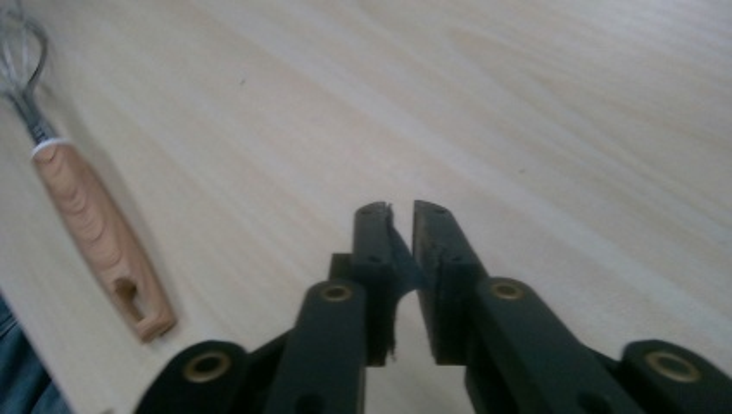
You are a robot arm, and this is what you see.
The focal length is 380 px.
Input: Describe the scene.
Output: A black two-fingered gripper reaches in from the bottom of the view over a light wood-grain surface. A whisk with a wood-patterned handle lies at the left, partly cut off by the edge of the photo. A bit of dark blue fabric shows in the lower left corner.
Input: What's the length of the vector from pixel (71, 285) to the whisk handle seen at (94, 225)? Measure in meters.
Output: 0.044
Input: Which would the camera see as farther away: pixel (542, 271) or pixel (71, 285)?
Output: pixel (71, 285)
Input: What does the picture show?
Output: It shows a black gripper above a pale wooden-looking tabletop with a whisk lying on the left.
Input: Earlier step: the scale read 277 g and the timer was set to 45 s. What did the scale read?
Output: 277 g
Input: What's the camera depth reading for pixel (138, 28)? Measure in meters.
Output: 0.302
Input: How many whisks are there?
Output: One
